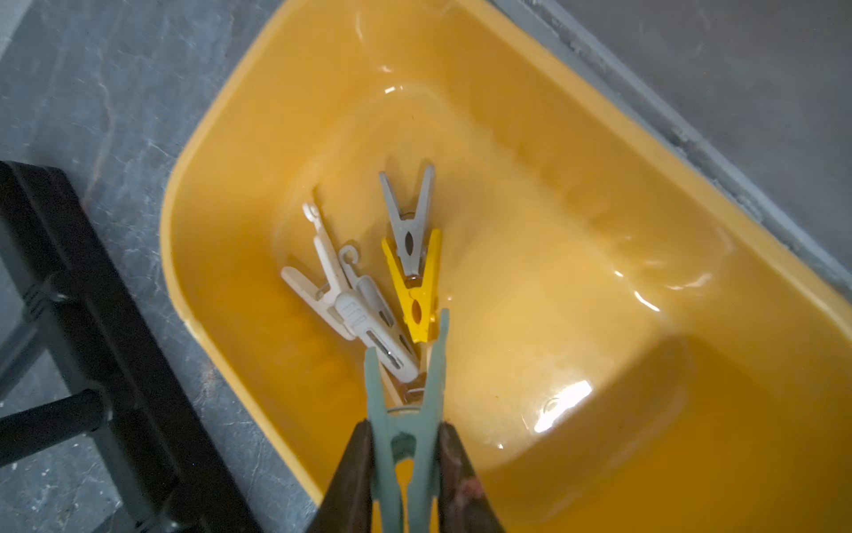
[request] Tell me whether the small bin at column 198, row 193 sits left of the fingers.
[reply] Yes.
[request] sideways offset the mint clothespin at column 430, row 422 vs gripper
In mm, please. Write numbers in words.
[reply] Right five millimetres.
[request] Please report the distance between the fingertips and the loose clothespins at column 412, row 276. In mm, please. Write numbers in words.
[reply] Seventy-nine millimetres.
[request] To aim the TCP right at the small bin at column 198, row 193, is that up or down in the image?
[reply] Up.
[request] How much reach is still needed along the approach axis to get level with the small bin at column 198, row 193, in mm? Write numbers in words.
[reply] Seventy-seven millimetres.
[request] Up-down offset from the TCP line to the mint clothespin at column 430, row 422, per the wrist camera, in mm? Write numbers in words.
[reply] Up five millimetres.
